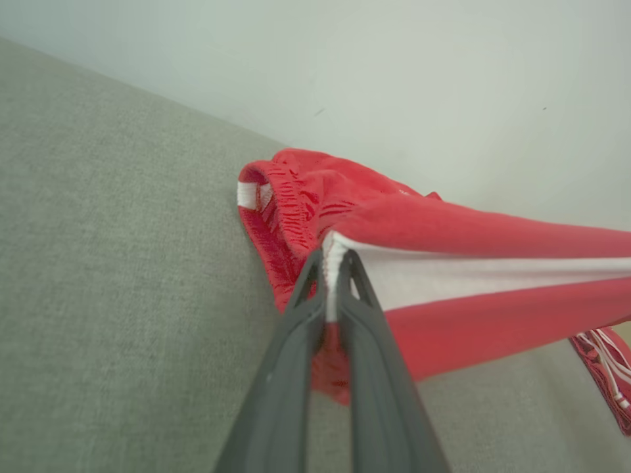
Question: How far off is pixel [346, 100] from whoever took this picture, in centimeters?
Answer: 51.9 centimeters

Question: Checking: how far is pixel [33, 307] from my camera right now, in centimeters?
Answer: 13.1 centimeters

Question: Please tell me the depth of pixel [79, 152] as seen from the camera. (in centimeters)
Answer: 20.1 centimeters

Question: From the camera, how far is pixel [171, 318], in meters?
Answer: 0.158 meters

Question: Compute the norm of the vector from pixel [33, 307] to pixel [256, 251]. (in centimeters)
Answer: 11.8 centimeters

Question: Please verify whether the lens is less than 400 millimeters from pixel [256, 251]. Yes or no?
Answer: yes

